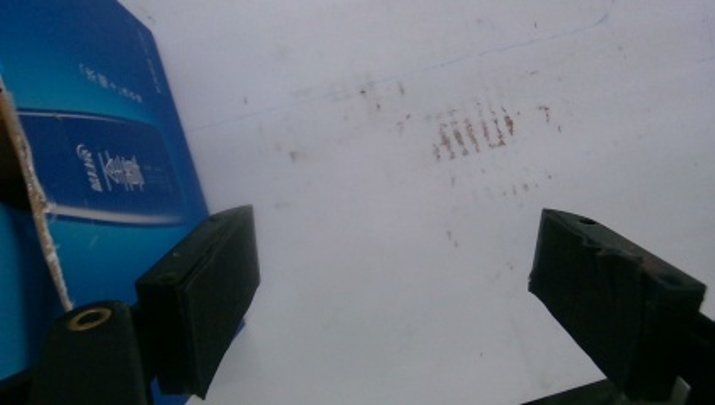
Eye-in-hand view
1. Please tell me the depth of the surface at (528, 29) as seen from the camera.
As far as I can tell, the surface at (528, 29) is 30.4 cm from the camera.
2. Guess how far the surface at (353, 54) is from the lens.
The distance from the camera to the surface at (353, 54) is 29.6 cm.
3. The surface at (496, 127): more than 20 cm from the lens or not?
yes
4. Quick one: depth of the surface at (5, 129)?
The range from the camera to the surface at (5, 129) is 13.4 cm.
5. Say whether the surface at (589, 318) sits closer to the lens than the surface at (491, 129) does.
yes
